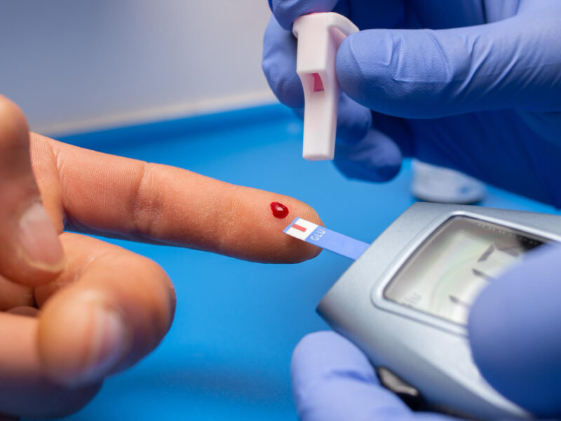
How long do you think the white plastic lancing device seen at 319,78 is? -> Around 4 cm, longest side.
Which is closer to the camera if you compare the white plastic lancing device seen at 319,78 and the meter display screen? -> The meter display screen, it seems.
